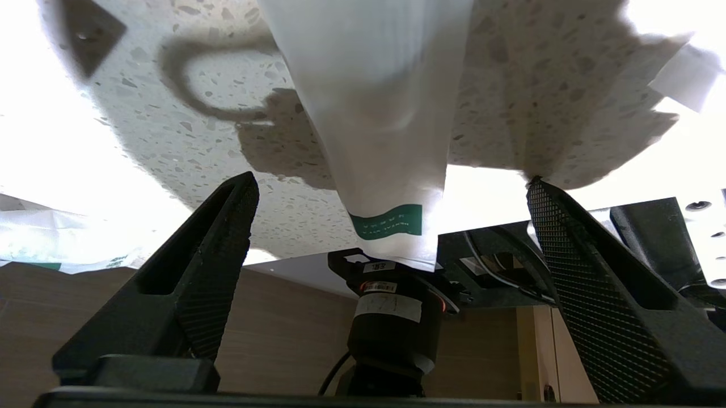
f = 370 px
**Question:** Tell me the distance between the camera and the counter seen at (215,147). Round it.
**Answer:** approximately 12 cm

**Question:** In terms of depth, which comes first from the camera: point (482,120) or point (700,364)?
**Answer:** point (700,364)

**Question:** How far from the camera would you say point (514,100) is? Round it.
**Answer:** approximately 9 cm

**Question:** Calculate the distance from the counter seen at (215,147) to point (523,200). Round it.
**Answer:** approximately 11 cm

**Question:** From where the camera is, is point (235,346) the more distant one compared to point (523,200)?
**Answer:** yes

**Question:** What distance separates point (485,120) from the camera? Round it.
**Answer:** approximately 10 cm

